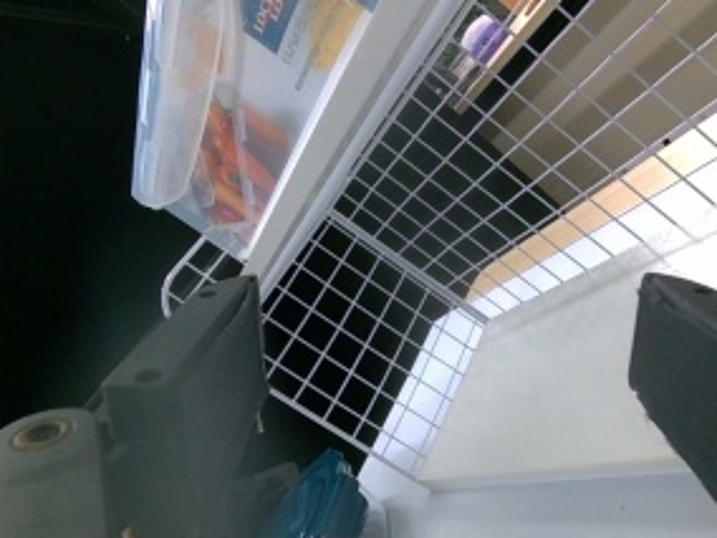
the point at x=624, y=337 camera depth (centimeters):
28.4
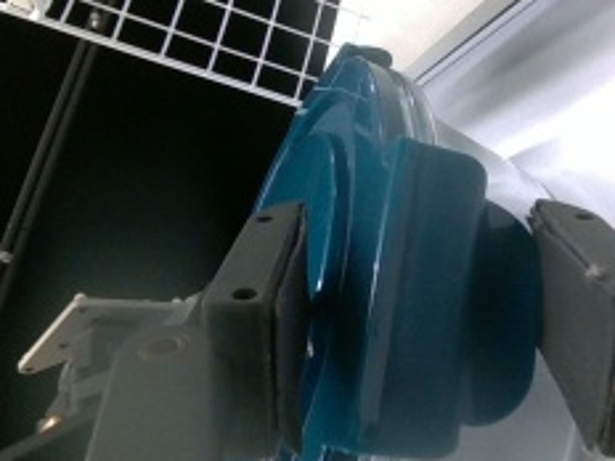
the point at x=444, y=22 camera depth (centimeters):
23.0
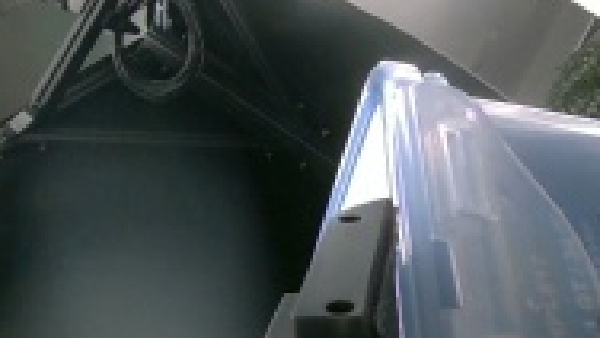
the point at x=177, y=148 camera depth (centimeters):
176.0
